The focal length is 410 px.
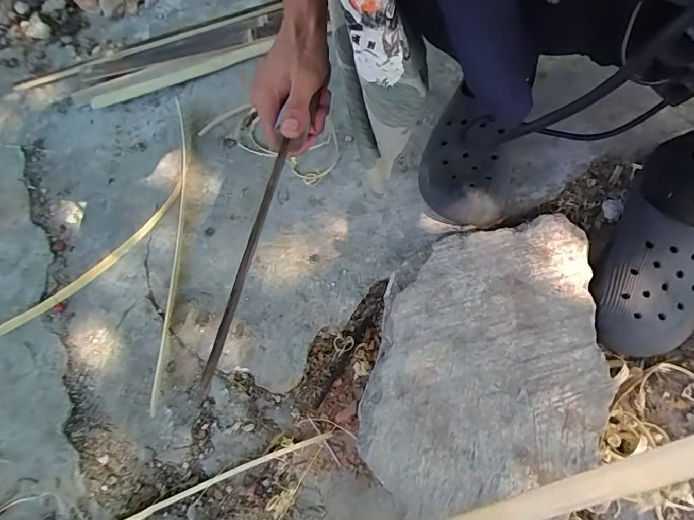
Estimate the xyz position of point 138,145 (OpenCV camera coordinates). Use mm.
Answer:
(-344, -189, 693)

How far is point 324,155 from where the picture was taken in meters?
0.615

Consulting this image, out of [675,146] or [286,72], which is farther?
[675,146]

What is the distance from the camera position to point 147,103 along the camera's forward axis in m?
0.732

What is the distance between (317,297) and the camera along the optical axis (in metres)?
0.536

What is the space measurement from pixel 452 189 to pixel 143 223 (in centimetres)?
44.5

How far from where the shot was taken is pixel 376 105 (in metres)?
0.360

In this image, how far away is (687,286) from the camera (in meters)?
0.442

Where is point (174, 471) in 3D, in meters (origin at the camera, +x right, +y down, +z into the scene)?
(-0.206, 0.254, 0.500)

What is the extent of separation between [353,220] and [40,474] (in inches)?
19.97

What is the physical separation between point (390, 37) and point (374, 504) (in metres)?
0.450

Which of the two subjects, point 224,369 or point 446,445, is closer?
point 446,445

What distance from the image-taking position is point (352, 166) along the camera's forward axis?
0.602 m

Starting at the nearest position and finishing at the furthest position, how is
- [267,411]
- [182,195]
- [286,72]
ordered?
[286,72] → [267,411] → [182,195]

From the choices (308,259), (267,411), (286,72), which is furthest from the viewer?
(308,259)

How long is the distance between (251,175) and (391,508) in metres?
0.474

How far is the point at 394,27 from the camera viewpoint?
11.29 inches

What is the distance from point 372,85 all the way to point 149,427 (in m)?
0.477

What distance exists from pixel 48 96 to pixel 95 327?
0.469 metres

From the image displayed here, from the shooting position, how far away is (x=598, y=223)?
52.7 cm

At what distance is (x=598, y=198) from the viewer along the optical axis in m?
0.542

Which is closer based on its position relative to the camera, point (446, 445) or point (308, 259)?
point (446, 445)

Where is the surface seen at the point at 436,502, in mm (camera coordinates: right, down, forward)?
(87, 235, 394)
